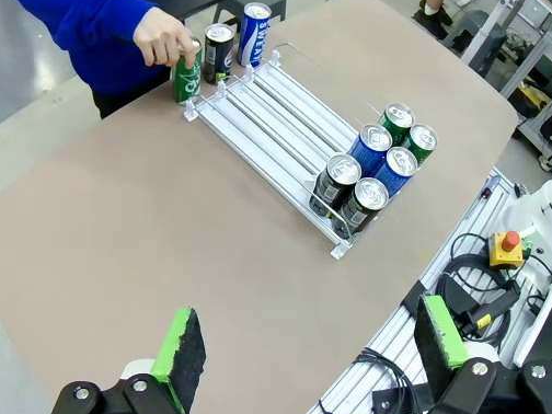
Q1. Depth comparison between the point at [380, 180] and the point at [514, 99]: which is farther?
A1. The point at [514, 99]

Q2. what is distance between the point at [33, 359] and the point at [232, 303]
No need to be exact.
A2. About 13 in

Q3. Quick sanity check: the point at [384, 225] more than 10 in out from the camera?
A3. Yes

Q4. What depth would a depth sensor at the camera report for the point at [232, 303]? No need to be exact.
A4. About 23 in

Q5. Tell me how far it is between the point at [384, 225] and the point at [71, 317]. No need to be exact.
A5. About 21 in

Q6. Depth of the point at [81, 303] from the viewer? No need to be exact.
A6. About 21 in

